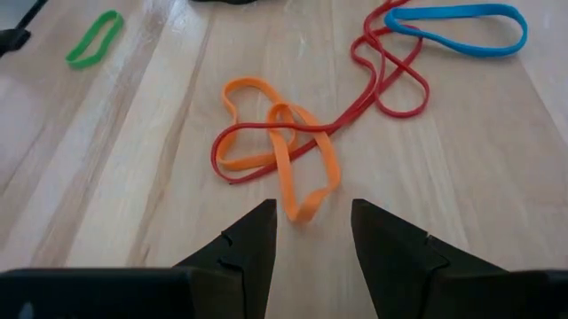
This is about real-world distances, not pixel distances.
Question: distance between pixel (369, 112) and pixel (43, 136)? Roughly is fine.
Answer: About 22 cm.

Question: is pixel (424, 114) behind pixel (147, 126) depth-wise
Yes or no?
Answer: No.

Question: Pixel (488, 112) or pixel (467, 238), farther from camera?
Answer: Pixel (488, 112).

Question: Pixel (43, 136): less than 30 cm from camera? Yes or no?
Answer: Yes.

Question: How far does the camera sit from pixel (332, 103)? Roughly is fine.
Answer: About 16 cm.

